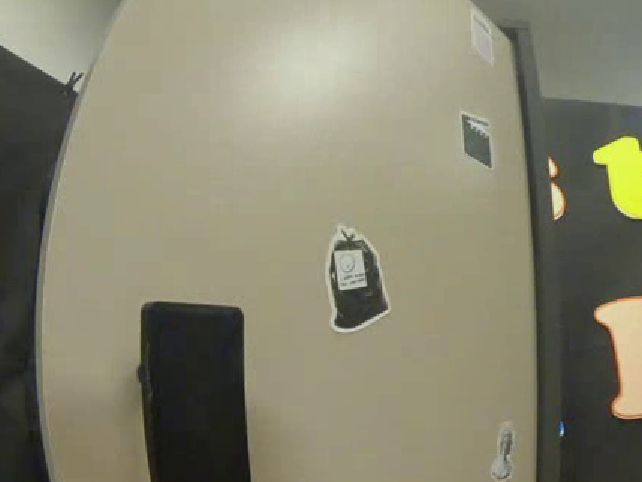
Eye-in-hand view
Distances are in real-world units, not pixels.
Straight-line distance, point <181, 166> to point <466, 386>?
Best guess: 21.3 centimeters.
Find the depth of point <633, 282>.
82.4 centimeters from the camera.
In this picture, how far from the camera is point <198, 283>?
Somewhere near 17.3 centimeters.
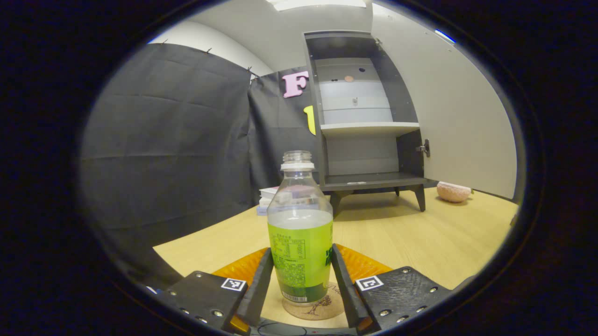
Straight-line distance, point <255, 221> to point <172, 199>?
Best guess: 53.0 centimeters.
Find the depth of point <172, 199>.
58.9 centimeters from the camera.
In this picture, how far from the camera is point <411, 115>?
Somewhere near 39.9 centimeters.
